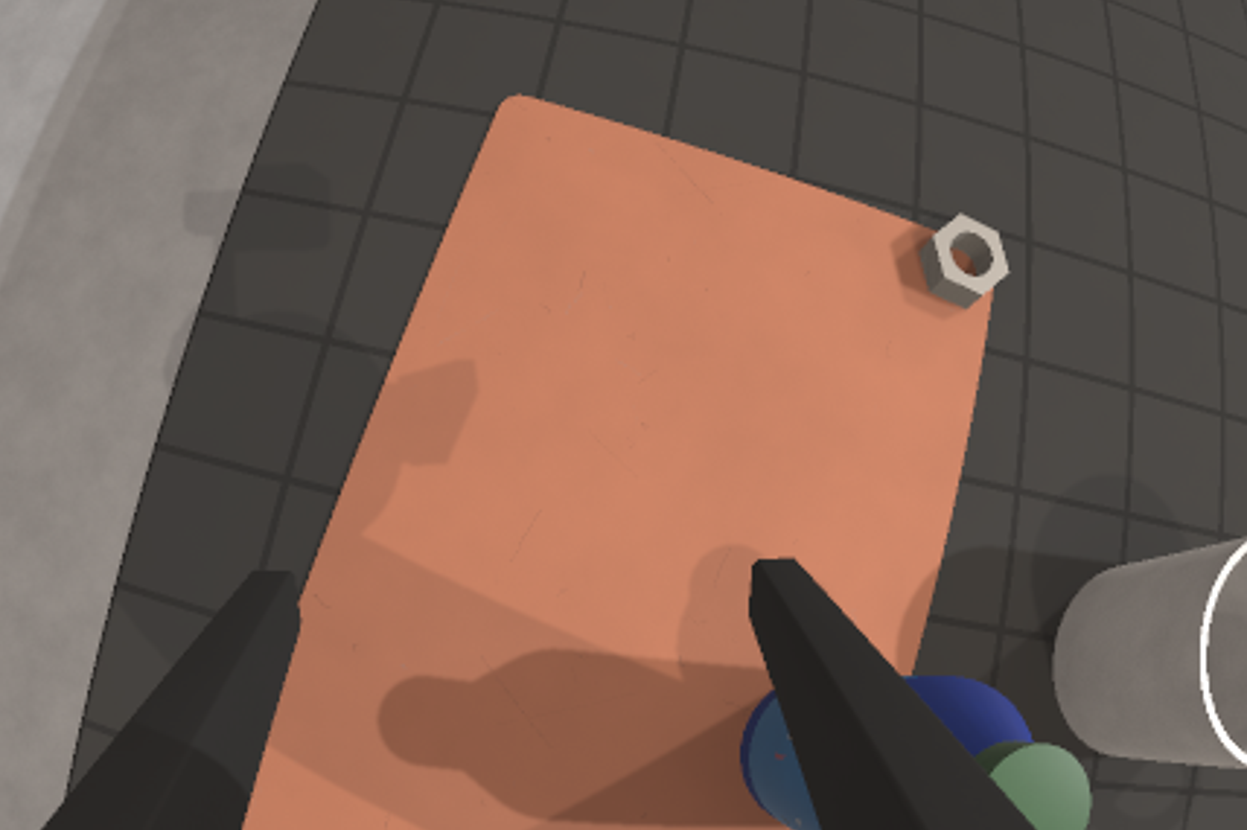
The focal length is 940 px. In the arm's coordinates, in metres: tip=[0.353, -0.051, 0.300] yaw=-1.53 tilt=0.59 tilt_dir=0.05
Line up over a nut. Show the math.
Nut: at (974, 249)
Where the gripper would land: (526, 630)
Error right in the picture ~ 0.195 m
Error up in the picture ~ 0.147 m
Picture right, in the arm's axes = (cos(yaw), sin(yaw)) = (cos(-1.53), sin(-1.53)) = (0.041, -0.999)
Picture up, in the arm's axes = (-sin(yaw), cos(yaw)) = (0.999, 0.041)
Move = error right * picture right + error up * picture up = 0.195 * (0.041, -0.999) + 0.147 * (0.999, 0.041) = (0.155, -0.189) m
Target = tip + move = (0.353, -0.051) + (0.155, -0.189) = (0.508, -0.240) m
Distance to move = sqrt(0.155**2 + (-0.189)**2) = 0.244 m
Lined up to begin with (within 0.02 m)? 0.244 >= 0.02, so no
